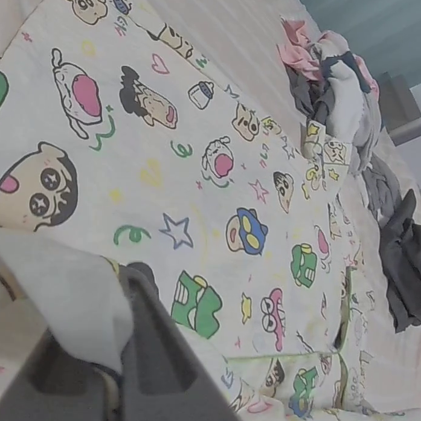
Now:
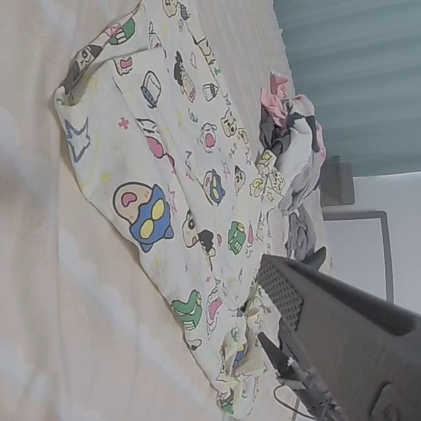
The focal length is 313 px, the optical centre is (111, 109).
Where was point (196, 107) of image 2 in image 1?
[184, 131]
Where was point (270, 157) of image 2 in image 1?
[317, 128]
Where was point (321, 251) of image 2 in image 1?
[408, 195]
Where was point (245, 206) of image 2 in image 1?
[304, 216]
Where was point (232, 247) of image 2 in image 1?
[302, 281]
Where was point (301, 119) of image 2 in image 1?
[336, 62]
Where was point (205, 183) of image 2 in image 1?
[232, 237]
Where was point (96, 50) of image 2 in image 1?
out of view
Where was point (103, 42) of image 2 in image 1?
out of view
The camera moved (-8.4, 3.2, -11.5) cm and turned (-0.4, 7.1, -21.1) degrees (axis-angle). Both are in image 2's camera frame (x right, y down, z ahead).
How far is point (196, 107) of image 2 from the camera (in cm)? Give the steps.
Same point in image 1: (184, 131)
Lens distortion: small
Corrected for the turn = (184, 131) rotated by (0.4, -7.1, 21.1) degrees = (133, 146)
Disparity in x = 133 − 196 = -63 px
Pixels from centre = 133 − 111 = 22 px
Depth = (focal length × move right − pixels from centre × move ahead) ÷ disparity = (313 × (-8.4) − 22 × (-11.5)) ÷ (-63) = (-2629.2 − (-253)) ÷ (-63) = -2376.2 ÷ (-63) = 37.7 cm
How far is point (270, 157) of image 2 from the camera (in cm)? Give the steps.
Same point in image 1: (317, 128)
Lens distortion: too large to triangulate
Depth ≈ 57.5 cm
